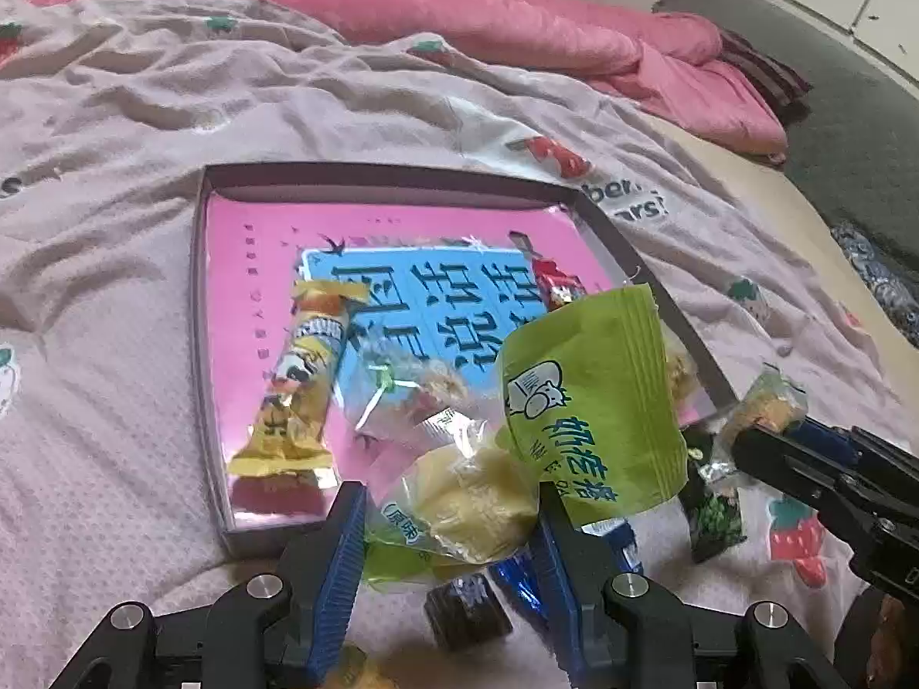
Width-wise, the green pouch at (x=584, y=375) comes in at 3.7cm.
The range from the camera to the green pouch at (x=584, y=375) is 9.5cm.
